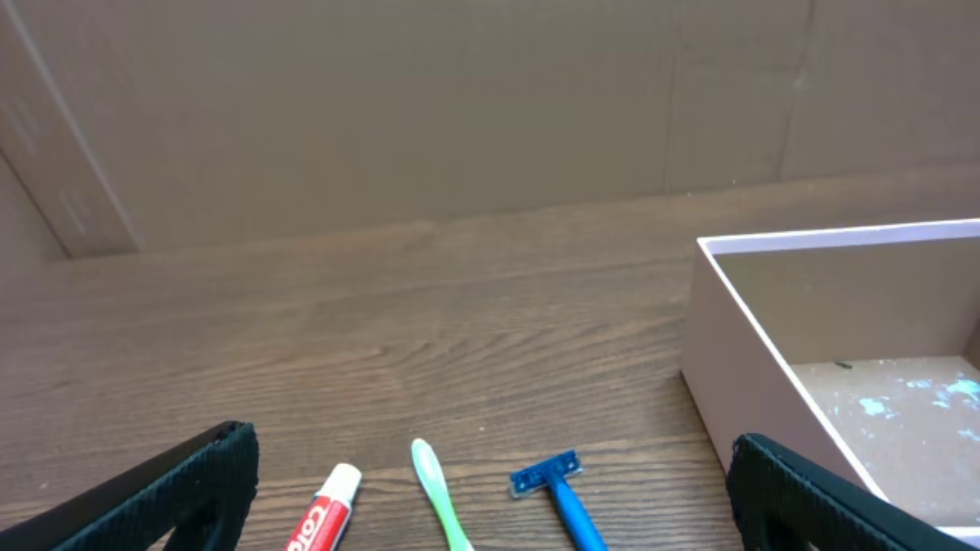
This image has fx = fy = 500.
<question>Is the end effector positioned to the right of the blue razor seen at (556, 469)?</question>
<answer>No.</answer>
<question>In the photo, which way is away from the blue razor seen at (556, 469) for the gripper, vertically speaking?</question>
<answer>Up.</answer>
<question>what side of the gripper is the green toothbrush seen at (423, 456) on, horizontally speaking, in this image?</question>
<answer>Left.</answer>
